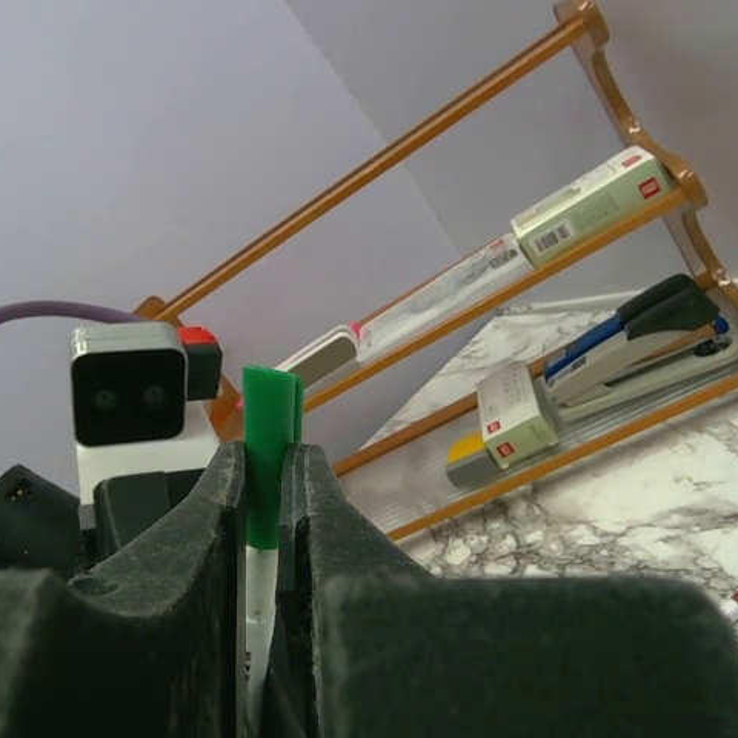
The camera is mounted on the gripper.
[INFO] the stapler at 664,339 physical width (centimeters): 7.6
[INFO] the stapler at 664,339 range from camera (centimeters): 53.3
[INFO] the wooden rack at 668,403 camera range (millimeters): 520
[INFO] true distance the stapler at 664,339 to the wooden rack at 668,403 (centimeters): 5.3
